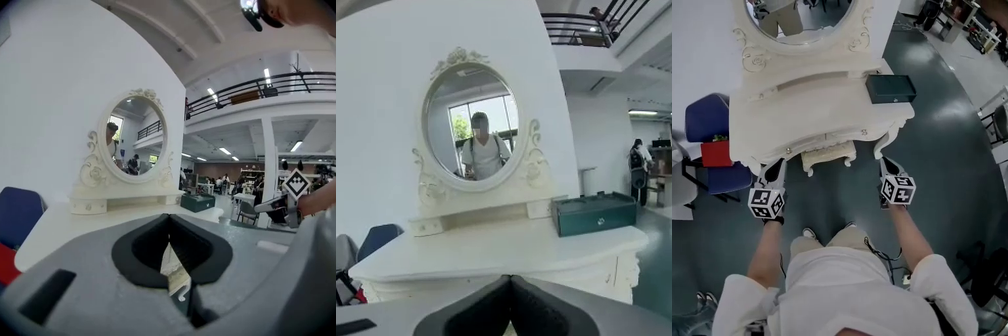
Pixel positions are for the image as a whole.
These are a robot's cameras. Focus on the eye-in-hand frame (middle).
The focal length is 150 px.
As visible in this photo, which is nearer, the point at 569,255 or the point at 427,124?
the point at 569,255

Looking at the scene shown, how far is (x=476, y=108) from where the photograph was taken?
742 mm

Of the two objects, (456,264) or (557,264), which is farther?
(456,264)

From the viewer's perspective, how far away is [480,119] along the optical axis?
0.743 meters

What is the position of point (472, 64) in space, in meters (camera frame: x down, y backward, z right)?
(-0.504, -0.701, -0.152)

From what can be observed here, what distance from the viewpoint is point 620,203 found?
1.224 ft

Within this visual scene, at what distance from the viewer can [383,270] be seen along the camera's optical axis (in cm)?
34.6

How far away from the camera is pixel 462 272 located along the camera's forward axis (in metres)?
0.319

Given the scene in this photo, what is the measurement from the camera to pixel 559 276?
28.9cm

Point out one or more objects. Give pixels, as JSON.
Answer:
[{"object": "mirror", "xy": [471, 137]}]

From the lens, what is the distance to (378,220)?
2.576ft

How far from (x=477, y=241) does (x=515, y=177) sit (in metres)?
0.341

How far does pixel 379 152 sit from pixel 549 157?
3.007 ft

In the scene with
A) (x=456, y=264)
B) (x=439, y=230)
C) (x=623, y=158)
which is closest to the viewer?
(x=456, y=264)

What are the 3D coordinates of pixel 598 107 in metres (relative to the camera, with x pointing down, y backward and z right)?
(-1.569, -3.421, 2.292)

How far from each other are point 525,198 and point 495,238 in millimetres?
204

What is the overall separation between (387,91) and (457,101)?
1.437 feet

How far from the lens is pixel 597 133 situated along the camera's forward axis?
3419 mm
